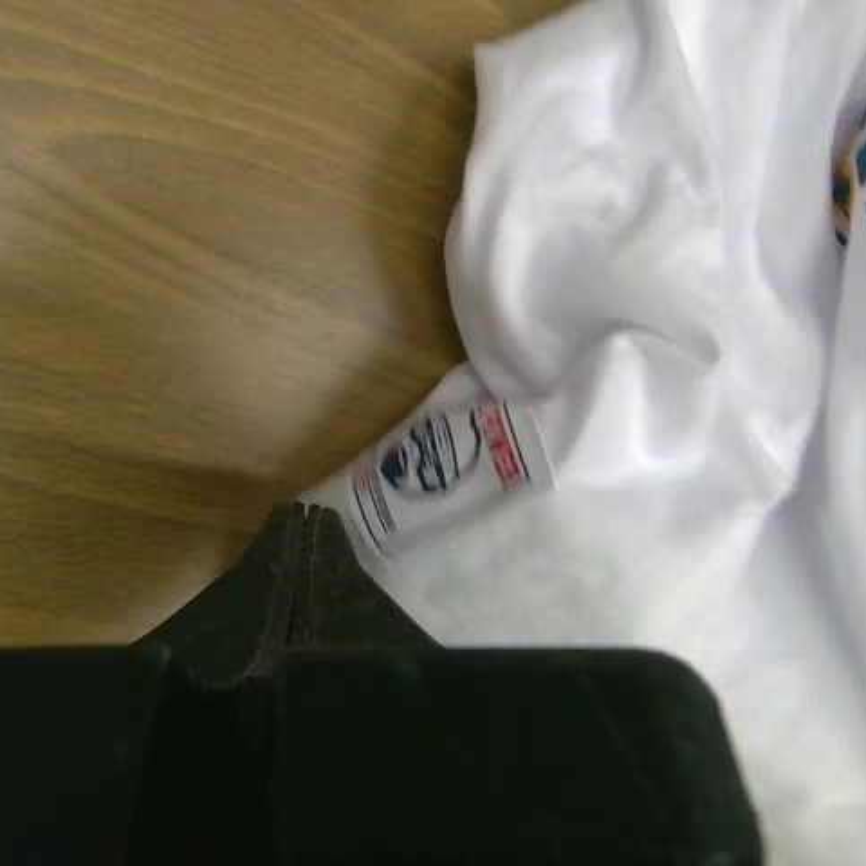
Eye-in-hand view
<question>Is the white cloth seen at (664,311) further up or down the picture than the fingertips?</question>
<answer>In the picture, the white cloth seen at (664,311) appears further up.</answer>
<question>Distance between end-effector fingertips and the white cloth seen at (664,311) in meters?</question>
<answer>The fingertips are 0.091 m from the white cloth seen at (664,311).</answer>
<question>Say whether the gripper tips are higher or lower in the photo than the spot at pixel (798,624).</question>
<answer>The gripper tips are higher in the photo.</answer>
